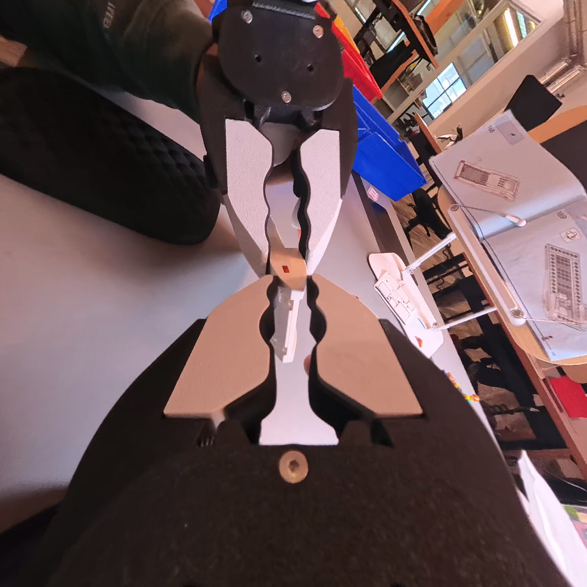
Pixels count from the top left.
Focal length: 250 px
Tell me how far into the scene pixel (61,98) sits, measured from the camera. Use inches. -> About 8.1 in.
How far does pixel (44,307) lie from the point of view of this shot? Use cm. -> It's 15.7 cm away.
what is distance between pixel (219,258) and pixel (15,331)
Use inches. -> roughly 6.1 in
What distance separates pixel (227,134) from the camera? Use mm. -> That's 138 mm.
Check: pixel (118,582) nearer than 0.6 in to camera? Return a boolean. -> False
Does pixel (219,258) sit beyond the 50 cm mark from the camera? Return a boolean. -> False
